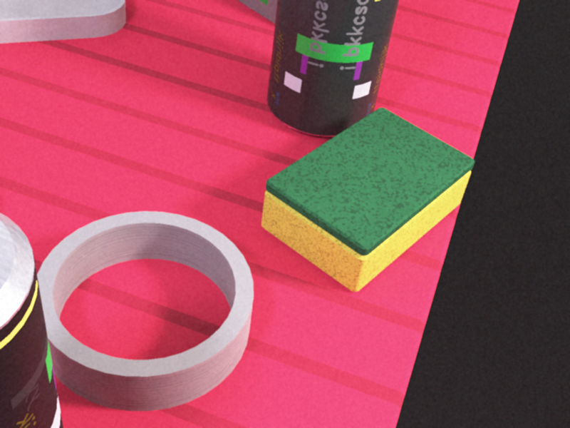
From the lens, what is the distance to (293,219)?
36.6 cm

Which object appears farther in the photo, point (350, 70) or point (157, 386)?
point (350, 70)

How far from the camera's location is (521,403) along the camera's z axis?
137.8 centimetres

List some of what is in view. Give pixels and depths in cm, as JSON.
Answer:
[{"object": "sponge", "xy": [365, 196], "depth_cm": 36.7}]

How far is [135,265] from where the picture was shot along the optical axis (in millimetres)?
362

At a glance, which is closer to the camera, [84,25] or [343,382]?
[343,382]

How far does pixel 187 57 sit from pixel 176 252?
181mm

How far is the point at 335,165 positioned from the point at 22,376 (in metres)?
0.223

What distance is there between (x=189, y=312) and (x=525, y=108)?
189.8cm

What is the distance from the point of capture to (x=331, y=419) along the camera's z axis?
0.312m

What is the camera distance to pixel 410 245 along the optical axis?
15.22 inches

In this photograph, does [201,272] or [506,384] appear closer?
[201,272]

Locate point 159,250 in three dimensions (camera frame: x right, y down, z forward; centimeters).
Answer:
(-5.9, 1.7, 36.2)

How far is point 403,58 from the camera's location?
0.524m

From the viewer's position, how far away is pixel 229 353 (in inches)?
12.24

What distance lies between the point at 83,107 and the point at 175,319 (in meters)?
0.167

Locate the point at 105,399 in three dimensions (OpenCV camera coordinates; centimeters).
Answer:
(-7.1, 7.3, 30.2)

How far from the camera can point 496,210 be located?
175.9 cm
